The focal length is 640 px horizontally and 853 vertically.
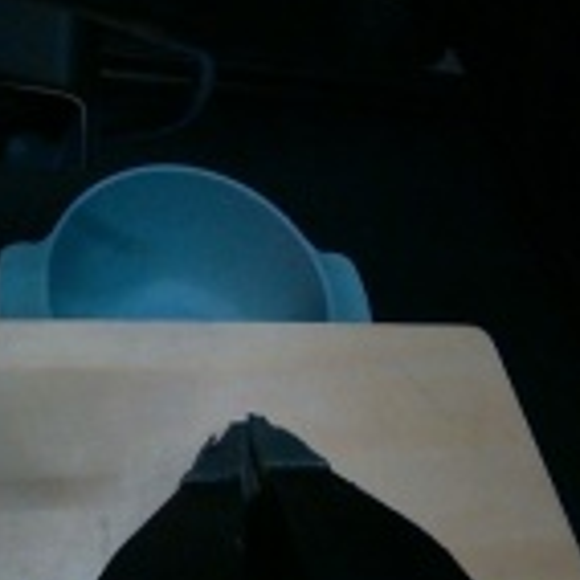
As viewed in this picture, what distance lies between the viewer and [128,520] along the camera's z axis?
147mm

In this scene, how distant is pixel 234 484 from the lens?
0.351 ft

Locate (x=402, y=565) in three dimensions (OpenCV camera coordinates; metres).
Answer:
(0.015, 0.027, 0.084)

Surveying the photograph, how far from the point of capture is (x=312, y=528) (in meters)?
0.094

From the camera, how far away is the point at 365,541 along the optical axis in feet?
0.296

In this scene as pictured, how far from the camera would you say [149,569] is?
0.270 feet

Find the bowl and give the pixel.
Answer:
(181, 259)

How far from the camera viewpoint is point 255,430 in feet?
0.425

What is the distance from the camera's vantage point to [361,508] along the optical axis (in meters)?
0.099

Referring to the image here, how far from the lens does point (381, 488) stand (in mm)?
174
